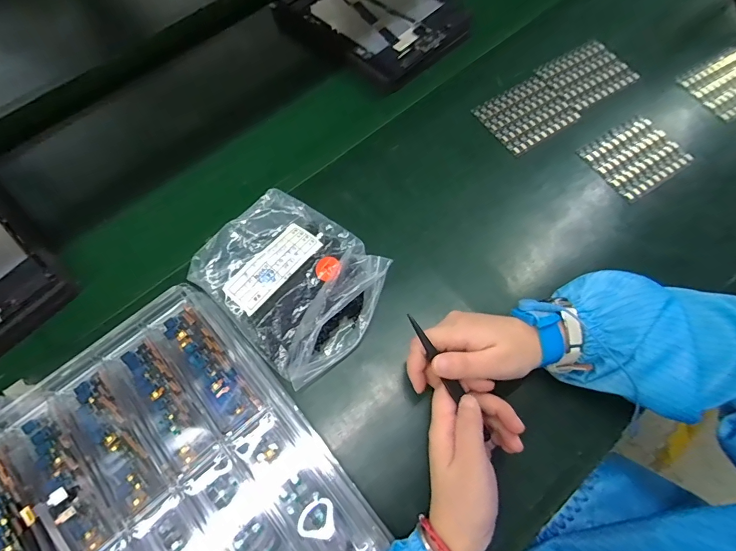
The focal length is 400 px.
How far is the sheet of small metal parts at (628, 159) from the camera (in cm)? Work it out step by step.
Edges: (577, 151), (693, 158)
True size ≈ 12.8 cm
Size in the image = sqrt((693 - 577)^2 + (158 - 151)^2) = 116 px
Depth = focal length * true size / size in the image = 400 * 12.8 / 116 = 44.1 cm
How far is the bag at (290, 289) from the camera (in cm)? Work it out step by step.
Edges: (229, 221), (353, 350)
True size ≈ 16.9 cm
Size in the image = sqrt((353 - 229)^2 + (350 - 221)^2) = 179 px
Depth = focal length * true size / size in the image = 400 * 16.9 / 179 = 37.8 cm
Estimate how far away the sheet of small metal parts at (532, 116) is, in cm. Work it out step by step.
Edges: (489, 132), (556, 92)
True size ≈ 9.2 cm
Size in the image = sqrt((556 - 489)^2 + (132 - 92)^2) = 78 px
Depth = focal length * true size / size in the image = 400 * 9.2 / 78 = 47.2 cm
